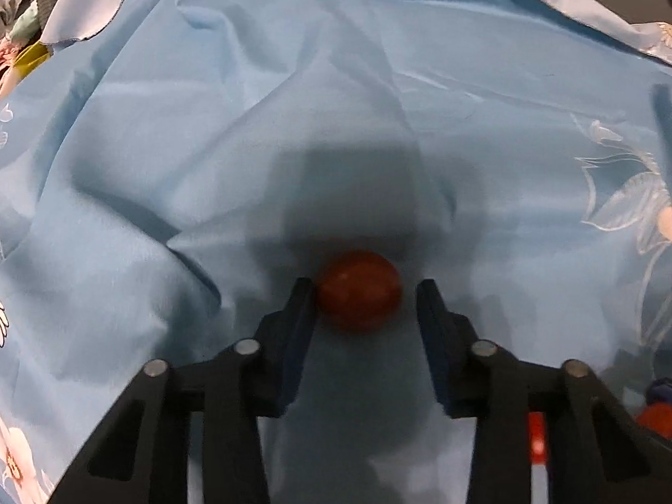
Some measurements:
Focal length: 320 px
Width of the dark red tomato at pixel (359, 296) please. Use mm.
29 mm
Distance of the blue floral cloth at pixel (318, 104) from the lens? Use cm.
14.1 cm
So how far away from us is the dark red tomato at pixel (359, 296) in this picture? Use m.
0.103 m
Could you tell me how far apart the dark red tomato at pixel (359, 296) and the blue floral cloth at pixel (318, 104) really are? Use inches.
3.5 in
